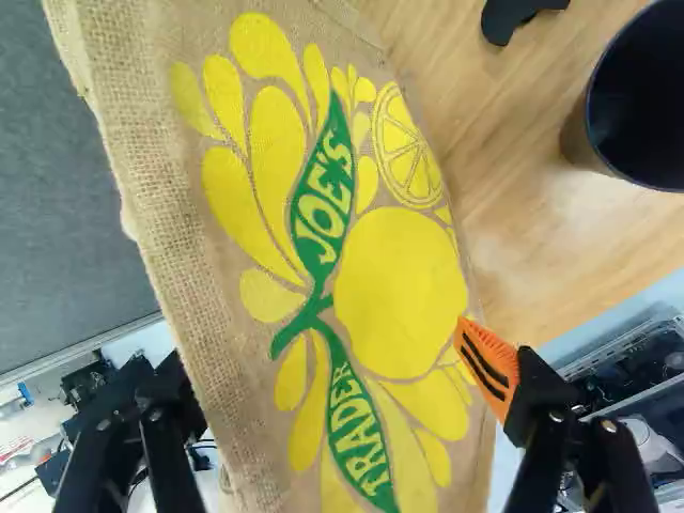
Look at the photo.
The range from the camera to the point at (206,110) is 13 centimetres.
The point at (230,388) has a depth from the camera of 13 centimetres.
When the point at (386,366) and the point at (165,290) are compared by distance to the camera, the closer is the point at (165,290).
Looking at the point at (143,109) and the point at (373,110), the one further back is the point at (373,110).
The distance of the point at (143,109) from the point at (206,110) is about 3 centimetres.
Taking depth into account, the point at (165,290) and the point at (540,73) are 36 centimetres apart.
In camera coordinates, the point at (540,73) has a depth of 25 centimetres.
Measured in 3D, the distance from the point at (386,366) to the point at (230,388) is 14 centimetres.
